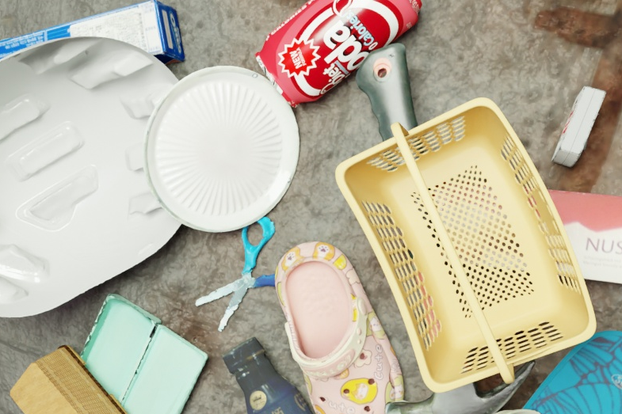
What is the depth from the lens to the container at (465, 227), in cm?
52.4
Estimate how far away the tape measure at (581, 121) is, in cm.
60.6
